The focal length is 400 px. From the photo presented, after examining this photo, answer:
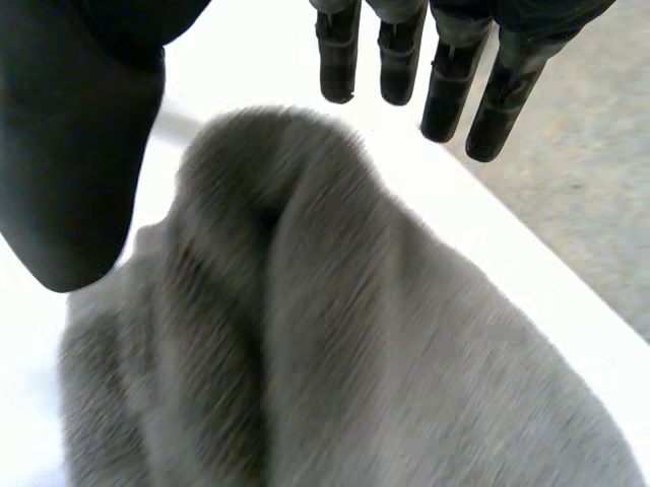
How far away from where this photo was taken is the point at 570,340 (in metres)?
0.441

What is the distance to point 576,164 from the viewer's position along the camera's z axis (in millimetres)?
652

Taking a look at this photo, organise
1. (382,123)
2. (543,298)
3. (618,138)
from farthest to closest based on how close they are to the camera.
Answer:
(382,123), (618,138), (543,298)

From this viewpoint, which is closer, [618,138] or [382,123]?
[618,138]

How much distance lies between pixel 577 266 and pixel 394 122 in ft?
1.409

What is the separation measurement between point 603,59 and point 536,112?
11.9cm

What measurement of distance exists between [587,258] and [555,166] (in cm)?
16.5

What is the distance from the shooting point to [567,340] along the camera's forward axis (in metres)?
0.437

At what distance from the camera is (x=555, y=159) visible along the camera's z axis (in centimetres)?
68.1

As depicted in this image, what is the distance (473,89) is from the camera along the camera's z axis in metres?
0.832

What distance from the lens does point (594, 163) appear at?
631mm

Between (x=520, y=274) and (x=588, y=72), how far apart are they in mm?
396

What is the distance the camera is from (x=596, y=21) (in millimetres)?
657

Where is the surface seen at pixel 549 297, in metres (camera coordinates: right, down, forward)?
(0.291, 0.073, 0.506)

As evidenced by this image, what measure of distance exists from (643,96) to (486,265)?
383 mm

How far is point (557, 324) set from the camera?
45.7 cm

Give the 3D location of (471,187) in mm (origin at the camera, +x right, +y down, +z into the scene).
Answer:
(274, -97, 729)

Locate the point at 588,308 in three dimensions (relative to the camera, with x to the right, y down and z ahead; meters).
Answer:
(0.365, 0.094, 0.542)

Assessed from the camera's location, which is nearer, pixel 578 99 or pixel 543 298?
pixel 543 298

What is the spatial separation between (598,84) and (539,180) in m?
0.170

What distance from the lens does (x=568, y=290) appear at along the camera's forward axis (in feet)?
1.829

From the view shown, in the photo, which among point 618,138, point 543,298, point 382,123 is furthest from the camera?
point 382,123
